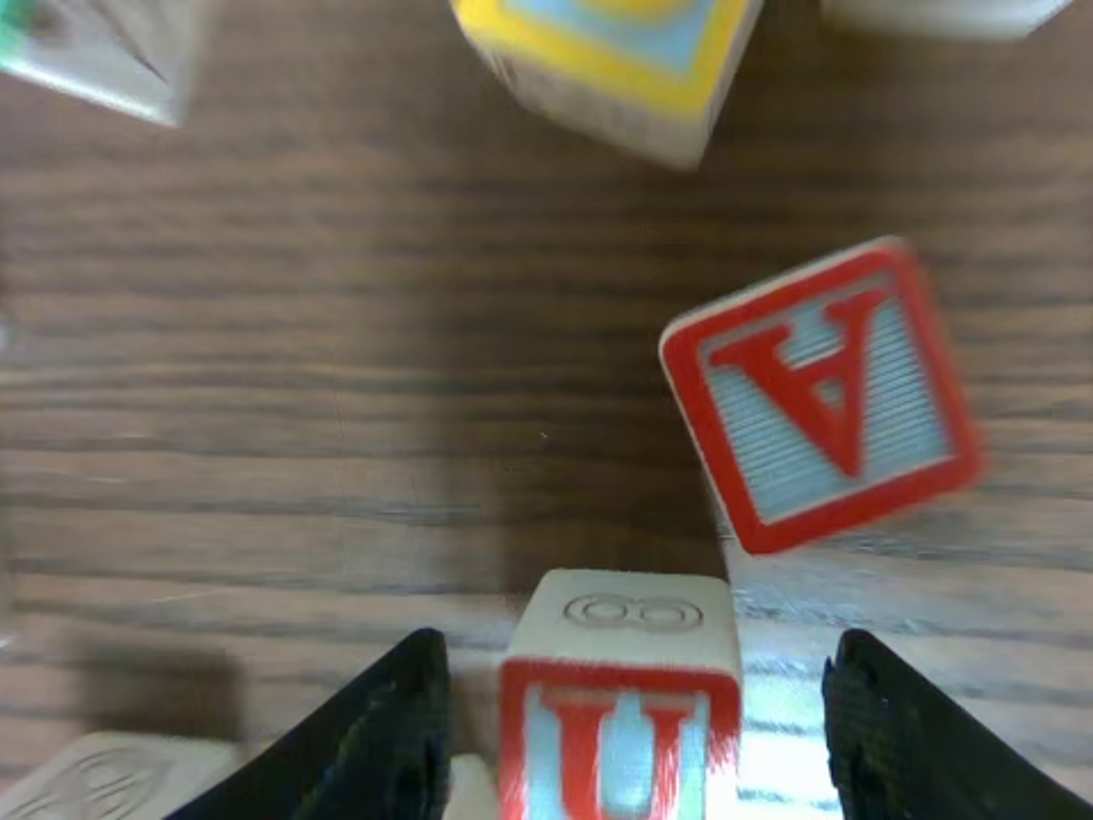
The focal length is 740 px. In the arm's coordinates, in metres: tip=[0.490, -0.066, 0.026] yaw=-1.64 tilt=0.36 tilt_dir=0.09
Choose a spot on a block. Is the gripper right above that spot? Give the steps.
Block: at (622, 663)
Spot straight below the gripper: (624, 672)
Gap right in the image ≈ 0.000 m
Gap up in the image ≈ 0.004 m
Image right, in the arm's axes = (cos(yaw), sin(yaw)) = (cos(-1.64), sin(-1.64)) = (-0.069, -0.998)
Image up, in the arm's axes = (-sin(yaw), cos(yaw)) = (0.998, -0.069)
Move = gap right × image right + gap up × image up = 0.000 × (-0.069, -0.998) + 0.004 × (0.998, -0.069) = (0.004, 0.000) m
Goal = tip + move = (0.490, -0.066) + (0.004, 0.000) = (0.494, -0.066) m
Length of the move = √(0.004² + 0.000²) = 0.004 m
Lined up (within 0.02 m)? 0.004 < 0.02, so yes
